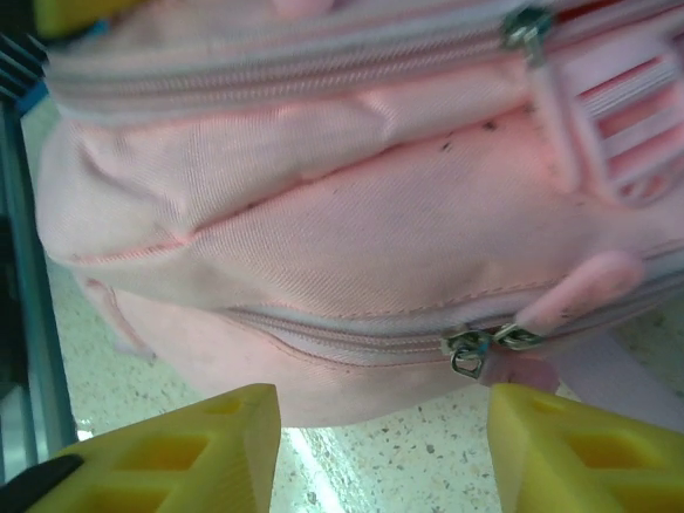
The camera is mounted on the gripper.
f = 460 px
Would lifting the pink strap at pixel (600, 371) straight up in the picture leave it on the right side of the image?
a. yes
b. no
a
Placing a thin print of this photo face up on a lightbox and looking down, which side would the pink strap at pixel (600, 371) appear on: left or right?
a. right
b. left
a
